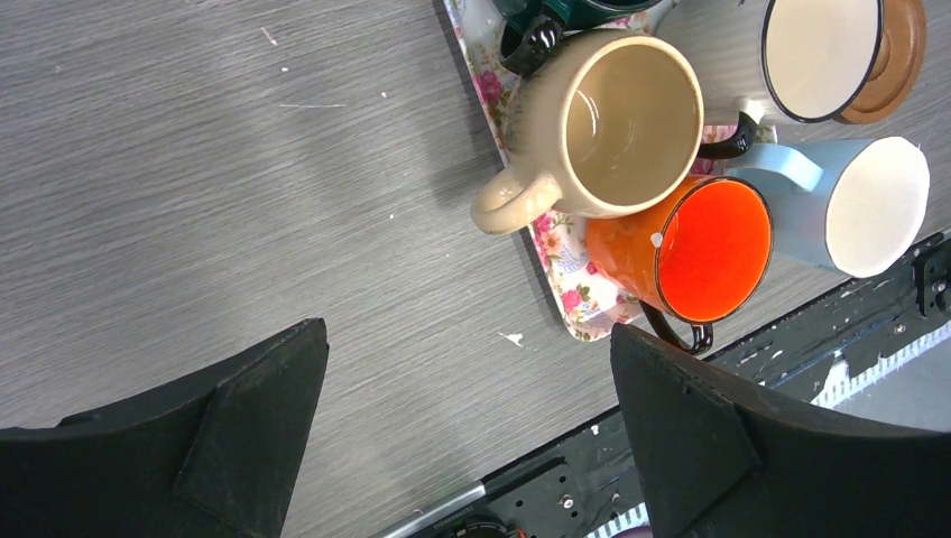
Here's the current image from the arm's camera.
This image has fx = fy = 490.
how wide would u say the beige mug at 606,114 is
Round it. Probably around 4 inches.
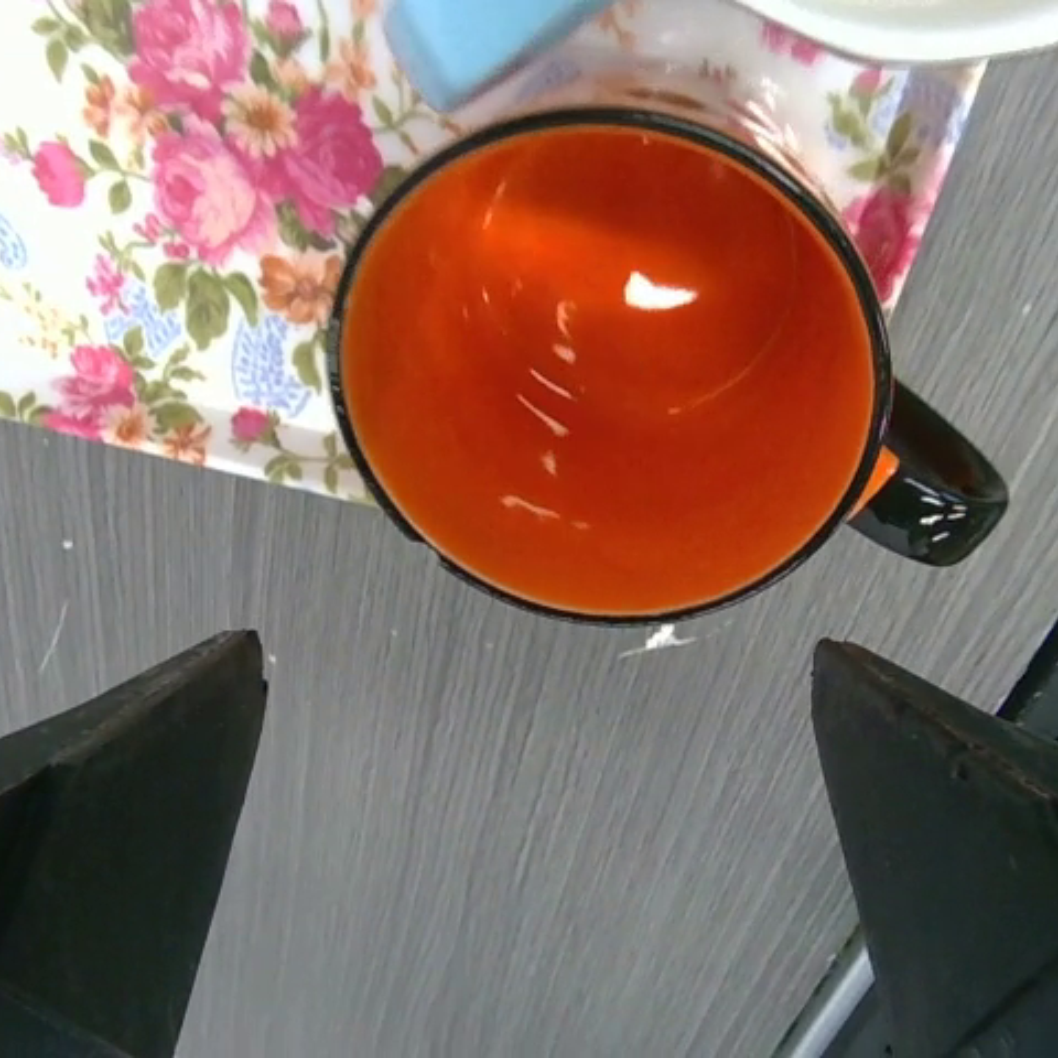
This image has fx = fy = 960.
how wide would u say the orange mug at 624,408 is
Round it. Probably around 3 inches.
